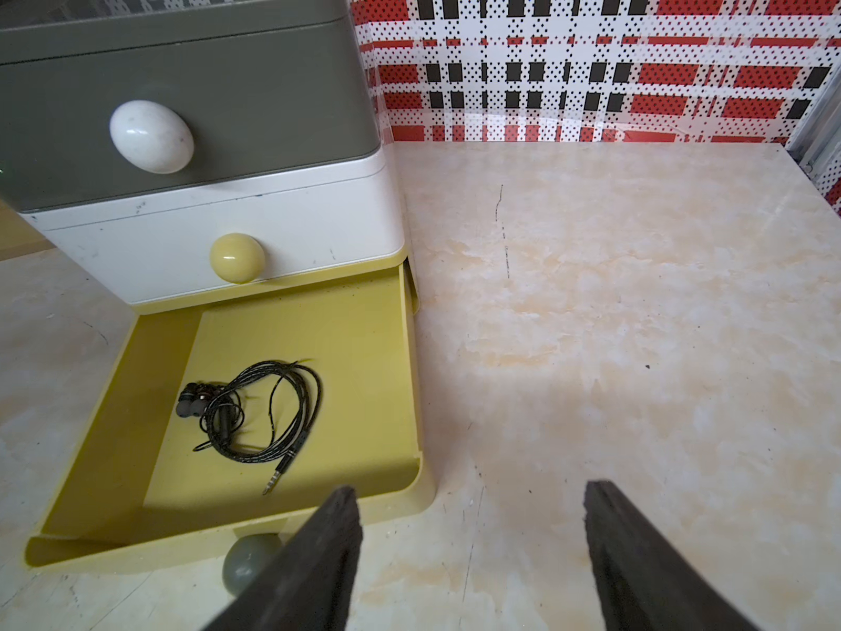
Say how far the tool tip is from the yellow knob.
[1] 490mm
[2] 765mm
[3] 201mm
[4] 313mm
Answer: [3]
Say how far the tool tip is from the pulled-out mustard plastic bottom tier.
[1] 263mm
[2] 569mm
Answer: [1]
